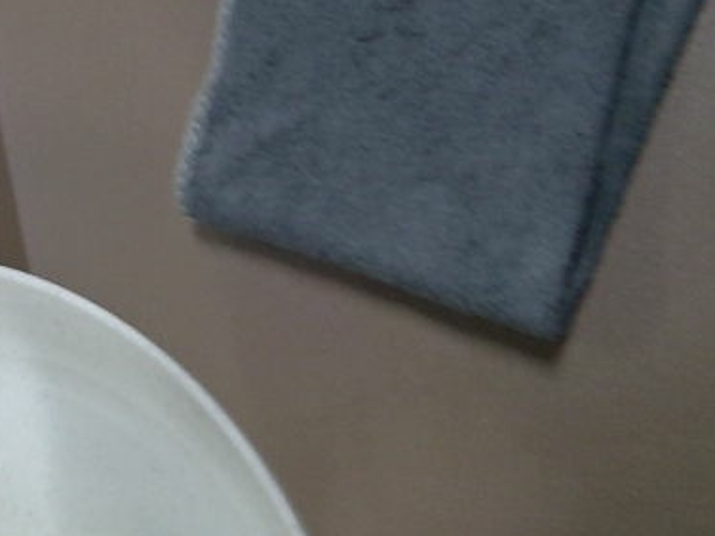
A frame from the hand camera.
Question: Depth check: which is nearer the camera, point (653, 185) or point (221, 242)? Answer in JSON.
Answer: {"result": "point (653, 185)"}

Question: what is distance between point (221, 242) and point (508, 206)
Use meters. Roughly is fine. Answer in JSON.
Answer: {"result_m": 0.09}

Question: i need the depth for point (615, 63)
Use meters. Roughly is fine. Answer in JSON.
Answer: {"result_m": 0.24}

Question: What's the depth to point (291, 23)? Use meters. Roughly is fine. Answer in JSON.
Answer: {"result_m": 0.27}

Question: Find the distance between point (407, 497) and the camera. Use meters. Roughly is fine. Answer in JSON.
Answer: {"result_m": 0.26}

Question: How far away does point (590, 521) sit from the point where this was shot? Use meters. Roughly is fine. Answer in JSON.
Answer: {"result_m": 0.24}

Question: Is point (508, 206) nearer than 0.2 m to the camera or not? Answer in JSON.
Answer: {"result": false}

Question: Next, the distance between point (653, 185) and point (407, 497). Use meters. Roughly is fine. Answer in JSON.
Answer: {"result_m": 0.11}

